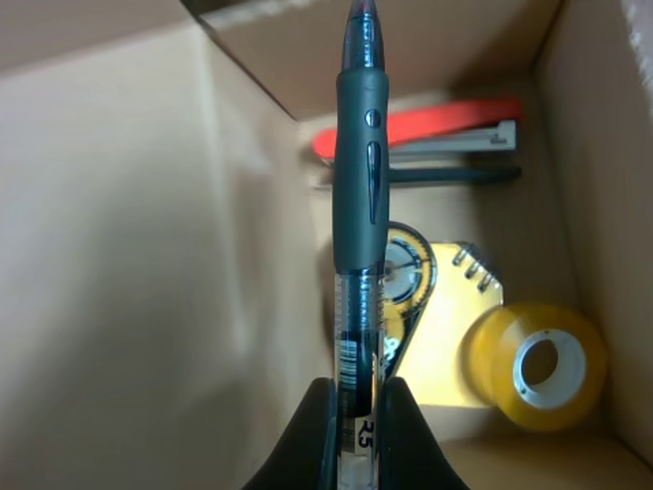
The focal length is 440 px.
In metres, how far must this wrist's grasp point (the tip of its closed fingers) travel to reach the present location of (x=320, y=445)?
0.030

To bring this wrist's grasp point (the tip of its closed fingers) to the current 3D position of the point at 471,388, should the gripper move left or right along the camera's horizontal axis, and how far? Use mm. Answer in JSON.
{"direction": "right", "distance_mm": 63}

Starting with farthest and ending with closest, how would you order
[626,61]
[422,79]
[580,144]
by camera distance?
1. [422,79]
2. [580,144]
3. [626,61]

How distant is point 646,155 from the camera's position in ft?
0.441

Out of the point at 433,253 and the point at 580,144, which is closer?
the point at 580,144

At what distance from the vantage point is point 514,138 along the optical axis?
0.209m

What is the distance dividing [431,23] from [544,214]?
0.362 ft

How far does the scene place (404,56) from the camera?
7.18 inches

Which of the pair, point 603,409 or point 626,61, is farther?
point 603,409

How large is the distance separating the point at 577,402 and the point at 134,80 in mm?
221

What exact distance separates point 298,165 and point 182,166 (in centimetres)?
8.4

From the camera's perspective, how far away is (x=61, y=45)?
16.6cm

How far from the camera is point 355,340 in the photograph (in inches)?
3.28

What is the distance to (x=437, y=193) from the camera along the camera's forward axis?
22.9 centimetres

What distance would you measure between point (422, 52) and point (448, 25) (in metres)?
0.020

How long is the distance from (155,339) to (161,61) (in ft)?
0.324

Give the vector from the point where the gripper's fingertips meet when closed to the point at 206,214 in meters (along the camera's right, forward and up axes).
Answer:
(-0.047, 0.061, 0.044)

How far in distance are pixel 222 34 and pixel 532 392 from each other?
7.63 inches

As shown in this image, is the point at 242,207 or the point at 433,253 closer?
the point at 242,207

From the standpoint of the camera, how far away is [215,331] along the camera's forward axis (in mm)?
153

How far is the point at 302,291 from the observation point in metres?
0.215

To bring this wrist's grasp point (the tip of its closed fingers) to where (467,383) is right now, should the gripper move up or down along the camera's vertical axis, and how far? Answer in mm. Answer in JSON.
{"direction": "down", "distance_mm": 32}

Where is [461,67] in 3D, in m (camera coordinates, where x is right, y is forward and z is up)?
(0.061, 0.196, 0.080)

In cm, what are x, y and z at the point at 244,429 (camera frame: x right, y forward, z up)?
(-2.7, 15.0, -6.2)

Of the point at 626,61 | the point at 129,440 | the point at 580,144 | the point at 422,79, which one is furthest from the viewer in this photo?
the point at 422,79

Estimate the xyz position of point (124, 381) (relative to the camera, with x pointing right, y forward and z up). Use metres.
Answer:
(-0.070, 0.158, -0.048)

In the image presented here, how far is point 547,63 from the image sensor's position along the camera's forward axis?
193mm
